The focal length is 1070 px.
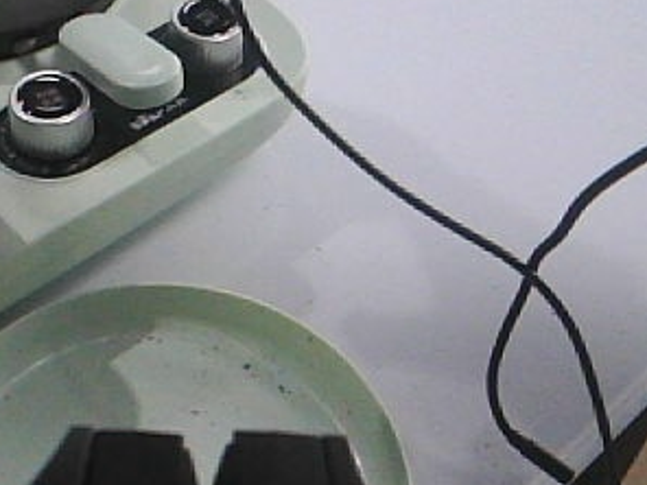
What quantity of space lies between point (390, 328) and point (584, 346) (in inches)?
3.20

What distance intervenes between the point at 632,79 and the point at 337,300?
224 mm

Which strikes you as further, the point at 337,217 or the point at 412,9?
the point at 412,9

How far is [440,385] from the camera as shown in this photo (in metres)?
0.451

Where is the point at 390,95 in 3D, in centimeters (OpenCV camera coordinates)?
(3.4, -7.6, 56.0)

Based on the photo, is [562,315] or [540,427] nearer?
[540,427]

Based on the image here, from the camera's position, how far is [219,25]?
46.3 cm

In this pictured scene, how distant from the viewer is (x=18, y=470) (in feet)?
1.286

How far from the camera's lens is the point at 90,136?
1.400ft

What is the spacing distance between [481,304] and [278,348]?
9.8 centimetres

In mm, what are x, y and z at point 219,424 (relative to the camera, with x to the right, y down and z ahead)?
(-41, 72, 418)

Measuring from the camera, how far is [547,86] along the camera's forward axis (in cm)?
57.9

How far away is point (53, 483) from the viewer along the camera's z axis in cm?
9.7

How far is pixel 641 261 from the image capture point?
508mm

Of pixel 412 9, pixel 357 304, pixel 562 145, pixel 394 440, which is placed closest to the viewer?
pixel 394 440

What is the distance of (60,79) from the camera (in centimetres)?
42.5

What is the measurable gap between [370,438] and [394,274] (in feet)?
0.312

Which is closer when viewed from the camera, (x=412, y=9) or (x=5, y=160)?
(x=5, y=160)

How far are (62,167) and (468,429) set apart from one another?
19.4 centimetres

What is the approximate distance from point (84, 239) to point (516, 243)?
0.664ft

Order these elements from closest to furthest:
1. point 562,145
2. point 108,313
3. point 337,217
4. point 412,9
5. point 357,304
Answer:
point 108,313
point 357,304
point 337,217
point 562,145
point 412,9

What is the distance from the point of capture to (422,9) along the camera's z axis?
60.9cm

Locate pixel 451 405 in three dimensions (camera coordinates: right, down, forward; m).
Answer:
(0.052, 0.067, 0.445)
